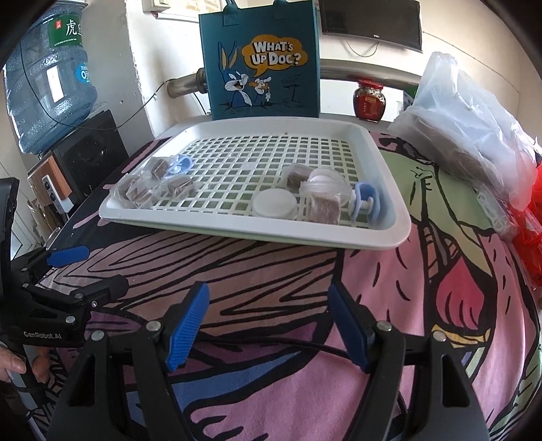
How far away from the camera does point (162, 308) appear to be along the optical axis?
0.14m

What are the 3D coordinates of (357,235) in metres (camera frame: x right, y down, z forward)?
(0.059, 0.005, 0.128)

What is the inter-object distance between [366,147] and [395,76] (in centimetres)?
36.7

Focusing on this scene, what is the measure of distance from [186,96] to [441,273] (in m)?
0.77

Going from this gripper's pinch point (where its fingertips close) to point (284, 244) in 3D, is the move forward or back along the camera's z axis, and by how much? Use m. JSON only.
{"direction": "forward", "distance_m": 0.045}

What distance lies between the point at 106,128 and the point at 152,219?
18.12 inches

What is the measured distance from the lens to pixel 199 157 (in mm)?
286

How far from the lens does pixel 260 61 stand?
345 millimetres

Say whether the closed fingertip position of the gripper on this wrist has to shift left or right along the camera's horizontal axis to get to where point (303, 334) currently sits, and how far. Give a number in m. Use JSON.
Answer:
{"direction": "right", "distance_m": 0.021}

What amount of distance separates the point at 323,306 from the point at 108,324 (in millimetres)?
179

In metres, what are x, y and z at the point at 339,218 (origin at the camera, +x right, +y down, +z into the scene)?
(0.054, -0.008, 0.153)

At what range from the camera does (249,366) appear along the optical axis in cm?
10.9

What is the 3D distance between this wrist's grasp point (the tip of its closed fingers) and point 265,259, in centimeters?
3.9

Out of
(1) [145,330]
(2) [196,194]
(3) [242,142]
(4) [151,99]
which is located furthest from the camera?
(4) [151,99]

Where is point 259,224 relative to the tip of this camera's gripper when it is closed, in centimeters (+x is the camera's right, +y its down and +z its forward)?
(-0.7, -4.0, 1.2)

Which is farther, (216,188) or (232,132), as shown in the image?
(232,132)

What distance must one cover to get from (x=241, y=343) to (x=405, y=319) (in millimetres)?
116

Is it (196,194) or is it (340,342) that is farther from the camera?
(196,194)

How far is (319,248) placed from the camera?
0.551 ft

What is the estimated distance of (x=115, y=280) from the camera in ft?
0.41

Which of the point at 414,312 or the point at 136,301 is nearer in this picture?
the point at 414,312

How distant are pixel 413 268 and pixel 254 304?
0.13 meters

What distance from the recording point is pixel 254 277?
0.510 feet

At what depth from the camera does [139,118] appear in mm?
425

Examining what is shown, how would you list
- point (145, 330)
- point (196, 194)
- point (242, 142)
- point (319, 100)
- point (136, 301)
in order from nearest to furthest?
point (145, 330)
point (136, 301)
point (196, 194)
point (242, 142)
point (319, 100)

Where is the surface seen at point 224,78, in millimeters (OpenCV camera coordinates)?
(-101, -345, 377)

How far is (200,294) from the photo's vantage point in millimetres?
101
